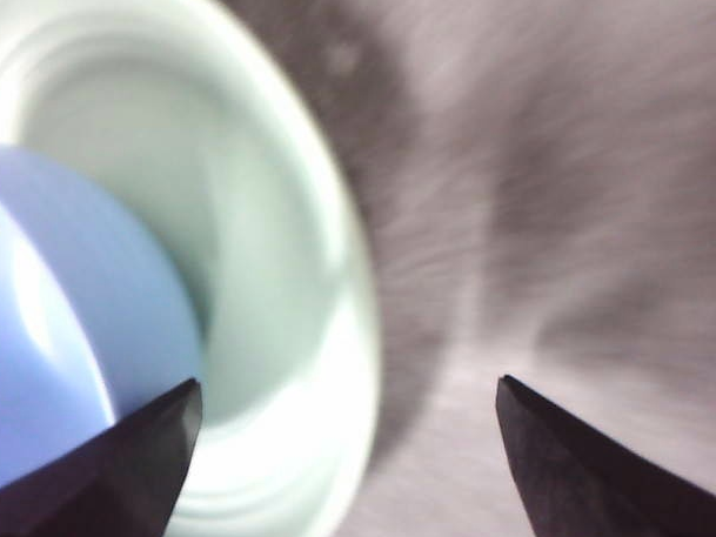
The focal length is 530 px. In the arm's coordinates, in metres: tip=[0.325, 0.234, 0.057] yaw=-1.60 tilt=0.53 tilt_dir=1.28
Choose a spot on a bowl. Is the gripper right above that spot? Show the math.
Bowl: at (79, 336)
Spot straight below the gripper: (401, 354)
Offset right in the image ~ -0.046 m
Offset up in the image ~ 0.018 m
Image right, in the arm's axes = (cos(yaw), sin(yaw)) = (cos(-1.60), sin(-1.60)) = (-0.029, -1.000)
Image up, in the arm's axes = (-sin(yaw), cos(yaw)) = (1.000, -0.029)
Move = offset right * image right + offset up * image up = -0.046 * (-0.029, -1.000) + 0.018 * (1.000, -0.029) = (0.019, 0.045) m
Target = tip + move = (0.325, 0.234) + (0.019, 0.045) = (0.344, 0.279) m
Length of the move = sqrt(0.019**2 + 0.045**2) = 0.049 m
Lined up (within 0.02 m)? 0.049 >= 0.02, so no
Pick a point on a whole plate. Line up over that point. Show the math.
Whole plate: at (142, 87)
Spot straight below the gripper: (401, 354)
Offset right in the image ~ -0.082 m
Offset up in the image ~ 0.072 m
Image right, in the arm's axes = (cos(yaw), sin(yaw)) = (cos(-1.60), sin(-1.60)) = (-0.029, -1.000)
Image up, in the arm's axes = (-sin(yaw), cos(yaw)) = (1.000, -0.029)
Move = offset right * image right + offset up * image up = -0.082 * (-0.029, -1.000) + 0.072 * (1.000, -0.029) = (0.074, 0.080) m
Target = tip + move = (0.325, 0.234) + (0.074, 0.080) = (0.399, 0.314) m
Length of the move = sqrt(0.074**2 + 0.080**2) = 0.109 m
Lined up already (within 0.02 m)? 0.109 >= 0.02, so no
